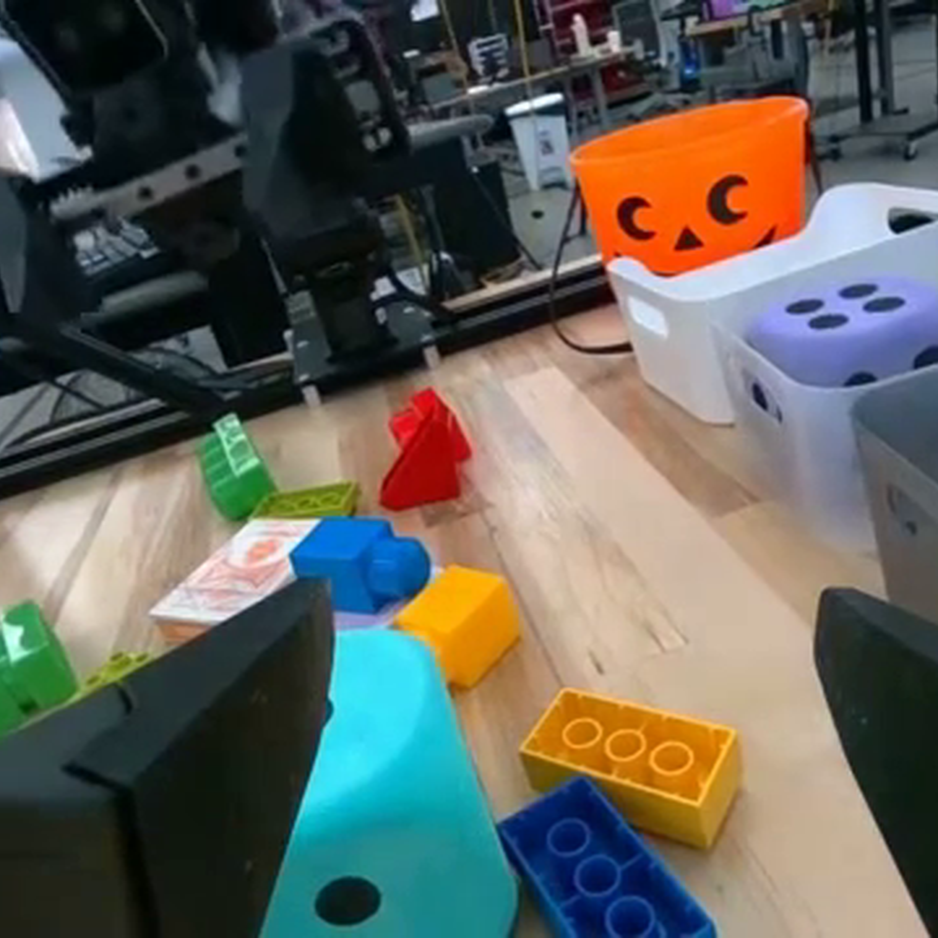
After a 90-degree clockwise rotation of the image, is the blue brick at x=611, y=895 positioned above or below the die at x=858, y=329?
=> above
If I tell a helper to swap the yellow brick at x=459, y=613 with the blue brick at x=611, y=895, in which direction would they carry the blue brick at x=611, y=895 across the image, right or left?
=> left
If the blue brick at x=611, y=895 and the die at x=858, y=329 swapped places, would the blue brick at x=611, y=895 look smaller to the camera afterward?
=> yes
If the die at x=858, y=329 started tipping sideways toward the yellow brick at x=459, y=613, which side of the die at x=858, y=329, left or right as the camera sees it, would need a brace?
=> left
